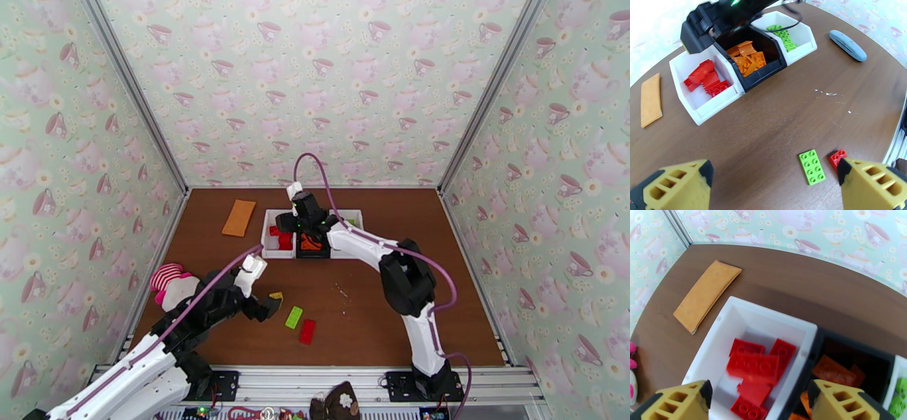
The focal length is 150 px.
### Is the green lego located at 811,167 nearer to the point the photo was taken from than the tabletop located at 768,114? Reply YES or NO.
YES

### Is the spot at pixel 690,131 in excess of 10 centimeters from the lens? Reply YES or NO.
YES

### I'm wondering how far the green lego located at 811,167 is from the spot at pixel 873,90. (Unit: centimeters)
29.0 centimeters

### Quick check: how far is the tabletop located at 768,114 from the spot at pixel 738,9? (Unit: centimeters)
21.0 centimeters

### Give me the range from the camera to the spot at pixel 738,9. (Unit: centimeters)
15.9 centimeters

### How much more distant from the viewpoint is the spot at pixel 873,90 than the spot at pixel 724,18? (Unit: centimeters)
16.9 centimeters

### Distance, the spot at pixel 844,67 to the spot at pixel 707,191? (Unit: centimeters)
43.3 centimeters

